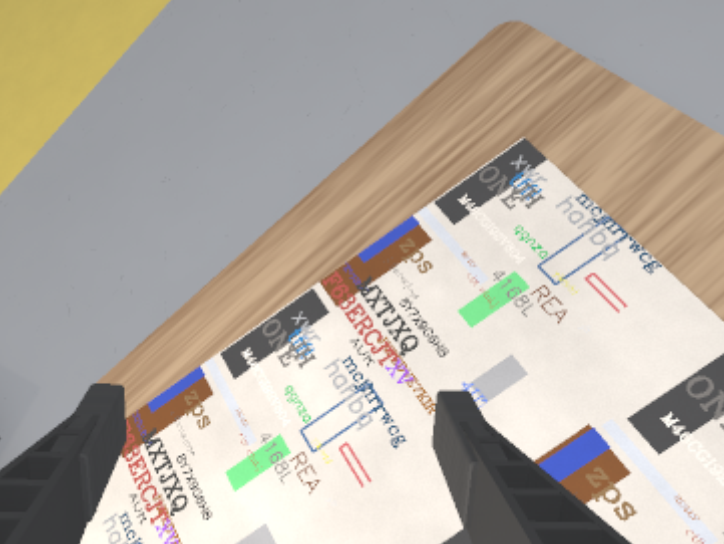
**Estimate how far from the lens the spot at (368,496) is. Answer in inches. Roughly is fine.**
About 12 in

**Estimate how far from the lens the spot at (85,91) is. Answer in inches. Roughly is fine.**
About 63 in

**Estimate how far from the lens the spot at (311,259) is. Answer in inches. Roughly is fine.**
About 14 in

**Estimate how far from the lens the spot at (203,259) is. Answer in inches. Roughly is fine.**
About 15 in

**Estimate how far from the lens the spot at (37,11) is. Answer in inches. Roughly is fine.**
About 71 in

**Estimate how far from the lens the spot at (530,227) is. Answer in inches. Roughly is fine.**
About 13 in

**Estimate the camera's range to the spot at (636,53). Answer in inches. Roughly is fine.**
About 14 in

